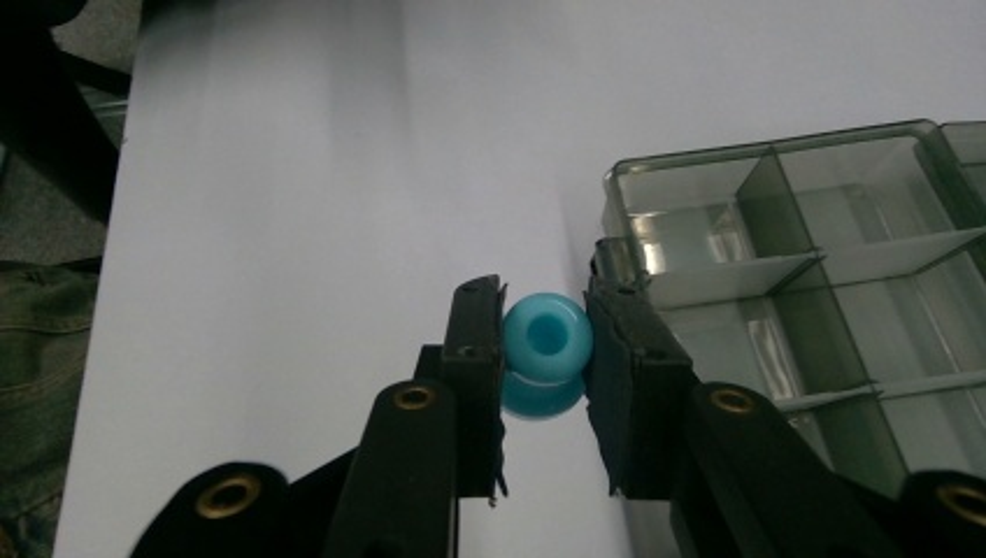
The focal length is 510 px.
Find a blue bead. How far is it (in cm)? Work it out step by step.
Pixel: (545, 322)
Edge pixels: (548, 294), (548, 384)
Size in pixels = 384 − 294 = 90 px
Physical size ≈ 1.5 cm
Depth = focal length × physical size / size in pixels = 510 × 1.5 / 90 = 8.5 cm
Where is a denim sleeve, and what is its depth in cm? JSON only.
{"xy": [45, 294], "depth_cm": 33.7}
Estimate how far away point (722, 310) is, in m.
0.215
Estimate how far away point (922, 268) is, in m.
0.209
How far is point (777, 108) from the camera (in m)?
0.254
